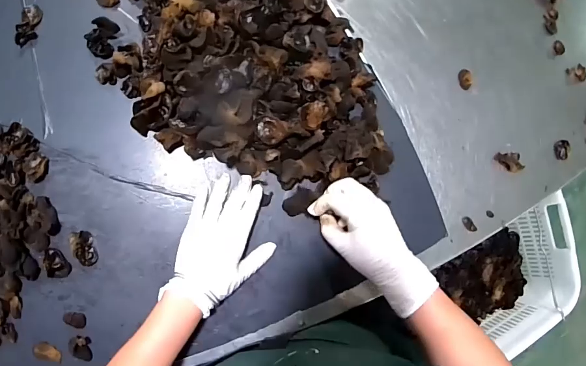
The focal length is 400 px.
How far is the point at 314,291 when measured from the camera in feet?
1.57

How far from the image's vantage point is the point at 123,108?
45.7 centimetres

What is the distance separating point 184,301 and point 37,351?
22.8 centimetres

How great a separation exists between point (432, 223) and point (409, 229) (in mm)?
36

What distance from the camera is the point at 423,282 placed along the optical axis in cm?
39.3

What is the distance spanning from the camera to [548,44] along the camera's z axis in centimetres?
57.8

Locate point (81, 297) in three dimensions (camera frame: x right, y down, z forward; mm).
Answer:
(-257, 149, 435)

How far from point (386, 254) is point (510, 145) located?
294mm

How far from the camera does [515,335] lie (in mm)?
796

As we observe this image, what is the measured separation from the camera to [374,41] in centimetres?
51.8

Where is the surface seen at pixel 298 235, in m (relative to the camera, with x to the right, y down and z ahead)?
(0.007, 0.062, 0.477)

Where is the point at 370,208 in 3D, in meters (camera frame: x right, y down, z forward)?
(0.083, 0.027, 0.420)

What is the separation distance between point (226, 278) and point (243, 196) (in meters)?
0.10

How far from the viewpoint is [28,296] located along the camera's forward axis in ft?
1.39

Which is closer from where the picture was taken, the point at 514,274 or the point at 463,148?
the point at 463,148

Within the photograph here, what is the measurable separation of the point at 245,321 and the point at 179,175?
19.5 cm

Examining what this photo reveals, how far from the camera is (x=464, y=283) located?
0.93m

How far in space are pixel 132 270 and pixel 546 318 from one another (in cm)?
91.7

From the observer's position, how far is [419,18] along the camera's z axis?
1.748ft
